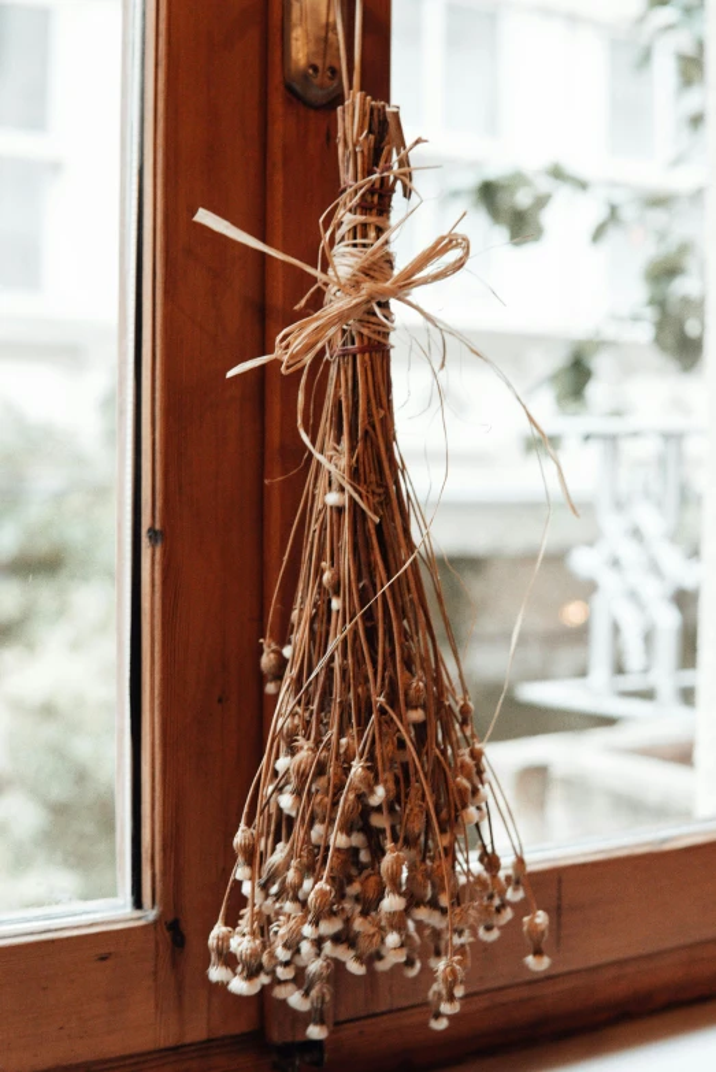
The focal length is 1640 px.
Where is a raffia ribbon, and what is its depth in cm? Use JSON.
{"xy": [367, 301], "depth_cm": 60.1}
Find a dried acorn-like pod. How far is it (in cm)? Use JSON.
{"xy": [537, 941], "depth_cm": 63.2}
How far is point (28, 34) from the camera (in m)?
0.664
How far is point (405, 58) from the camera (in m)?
0.752
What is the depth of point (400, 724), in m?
0.584
